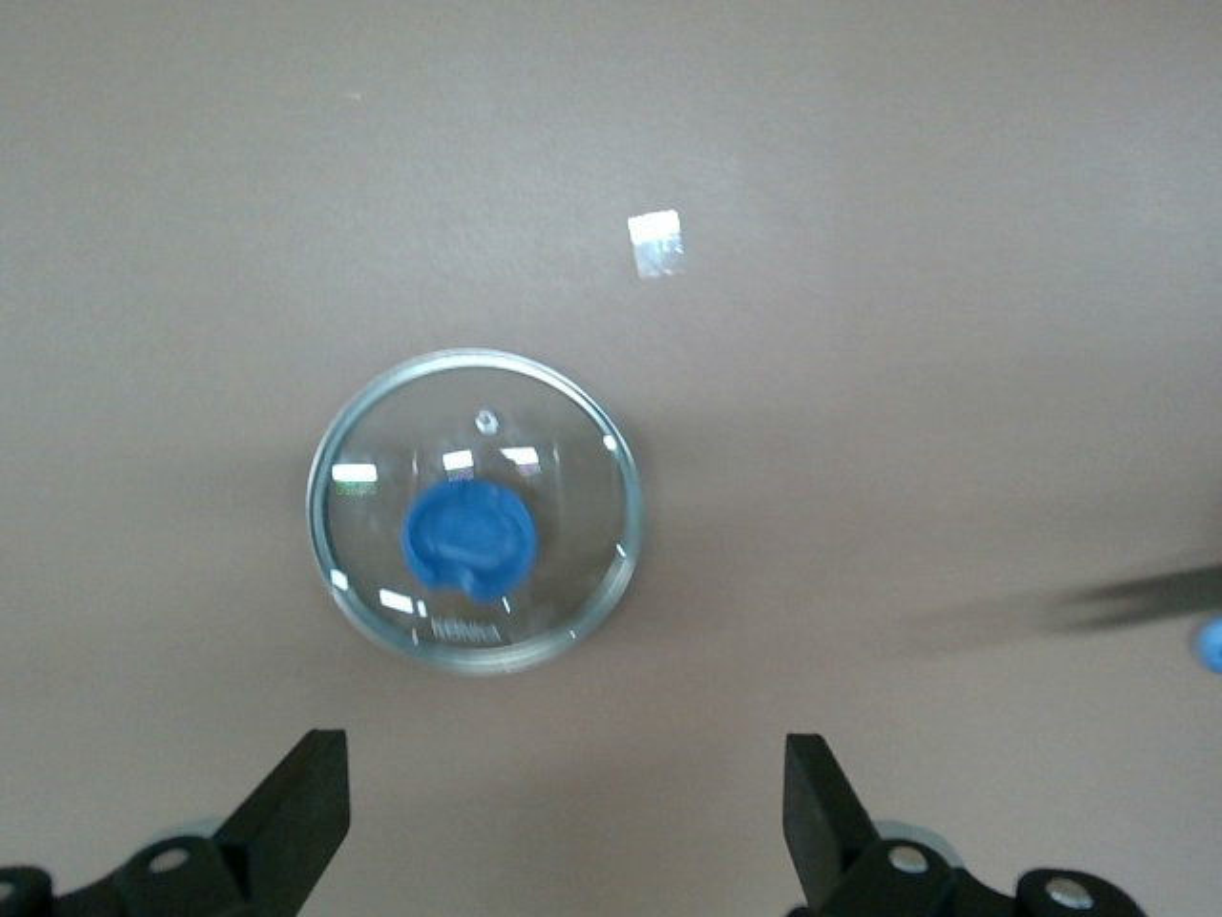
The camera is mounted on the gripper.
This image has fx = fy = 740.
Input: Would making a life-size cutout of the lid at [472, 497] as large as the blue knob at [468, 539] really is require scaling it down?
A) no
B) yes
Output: B
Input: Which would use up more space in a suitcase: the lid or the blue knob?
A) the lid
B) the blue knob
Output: A
